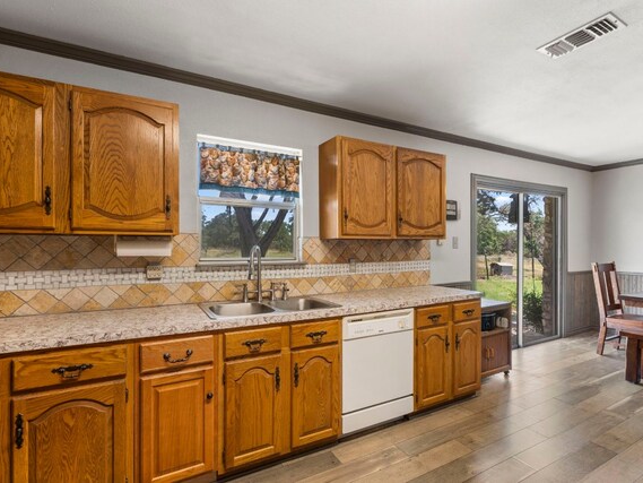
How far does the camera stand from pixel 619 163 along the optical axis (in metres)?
5.21

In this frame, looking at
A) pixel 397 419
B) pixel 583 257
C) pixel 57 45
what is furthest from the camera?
pixel 583 257

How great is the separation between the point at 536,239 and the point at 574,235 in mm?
835

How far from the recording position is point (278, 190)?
3.01 m

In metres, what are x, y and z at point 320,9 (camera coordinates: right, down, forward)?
(0.00, -1.18, 1.91)

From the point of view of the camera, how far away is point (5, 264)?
2.17 metres

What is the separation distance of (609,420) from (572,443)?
23.1 inches

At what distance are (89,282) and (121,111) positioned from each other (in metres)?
1.04

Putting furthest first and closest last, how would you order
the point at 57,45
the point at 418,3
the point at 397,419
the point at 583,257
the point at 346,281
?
1. the point at 583,257
2. the point at 346,281
3. the point at 397,419
4. the point at 57,45
5. the point at 418,3

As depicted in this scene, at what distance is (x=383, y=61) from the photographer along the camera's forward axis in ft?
8.02

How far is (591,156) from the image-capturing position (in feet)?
16.1

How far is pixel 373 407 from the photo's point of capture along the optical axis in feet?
8.51

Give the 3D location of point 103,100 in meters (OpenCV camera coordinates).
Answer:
(-1.19, -0.77, 2.10)

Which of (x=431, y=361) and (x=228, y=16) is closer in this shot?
(x=228, y=16)

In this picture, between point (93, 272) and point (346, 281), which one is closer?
point (93, 272)

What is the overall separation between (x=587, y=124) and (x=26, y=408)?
476 centimetres

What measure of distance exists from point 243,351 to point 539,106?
312 cm

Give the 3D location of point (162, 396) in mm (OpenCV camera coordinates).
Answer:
(-810, 789, 1944)

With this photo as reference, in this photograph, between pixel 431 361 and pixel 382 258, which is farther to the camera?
pixel 382 258

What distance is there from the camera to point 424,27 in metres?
2.04

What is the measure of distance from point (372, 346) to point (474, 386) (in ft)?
3.96

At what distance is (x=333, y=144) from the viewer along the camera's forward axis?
2952mm

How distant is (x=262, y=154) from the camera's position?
2961 millimetres
